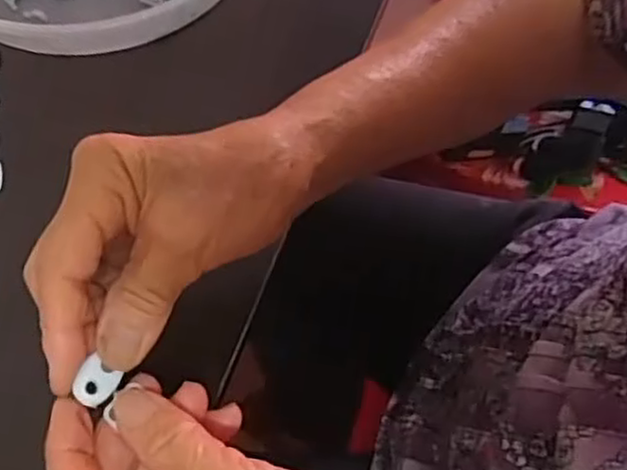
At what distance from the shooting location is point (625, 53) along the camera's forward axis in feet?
1.123

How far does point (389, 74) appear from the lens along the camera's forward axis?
1.006 ft

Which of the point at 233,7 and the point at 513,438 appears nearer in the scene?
the point at 513,438

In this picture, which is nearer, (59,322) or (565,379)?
(59,322)

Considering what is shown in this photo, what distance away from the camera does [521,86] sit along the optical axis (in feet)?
1.168

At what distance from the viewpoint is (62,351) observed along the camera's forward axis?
0.249 m

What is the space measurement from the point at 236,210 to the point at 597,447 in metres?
0.175

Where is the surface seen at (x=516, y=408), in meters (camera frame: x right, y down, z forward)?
(0.094, 0.081, 0.352)

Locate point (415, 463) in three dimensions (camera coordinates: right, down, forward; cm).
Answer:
(5.9, 13.4, 43.3)

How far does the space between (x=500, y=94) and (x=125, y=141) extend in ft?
0.606

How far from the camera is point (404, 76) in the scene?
309 millimetres

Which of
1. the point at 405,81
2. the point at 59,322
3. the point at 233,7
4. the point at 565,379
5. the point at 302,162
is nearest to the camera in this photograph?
the point at 59,322

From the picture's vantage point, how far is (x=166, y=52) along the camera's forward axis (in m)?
0.416

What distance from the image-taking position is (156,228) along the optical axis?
0.246 m

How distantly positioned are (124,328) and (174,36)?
21.7cm

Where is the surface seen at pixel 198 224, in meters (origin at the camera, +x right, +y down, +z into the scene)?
(-0.040, -0.004, 0.249)

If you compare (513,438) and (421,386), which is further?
(421,386)

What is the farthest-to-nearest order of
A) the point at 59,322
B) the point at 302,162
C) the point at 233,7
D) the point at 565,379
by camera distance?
the point at 233,7 > the point at 565,379 > the point at 302,162 > the point at 59,322

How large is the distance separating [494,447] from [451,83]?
6.82 inches

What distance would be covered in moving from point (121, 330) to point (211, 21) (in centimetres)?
22.7

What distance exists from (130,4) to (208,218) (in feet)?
0.773

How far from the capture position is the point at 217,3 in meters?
0.418

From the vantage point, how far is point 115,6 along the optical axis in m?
0.427
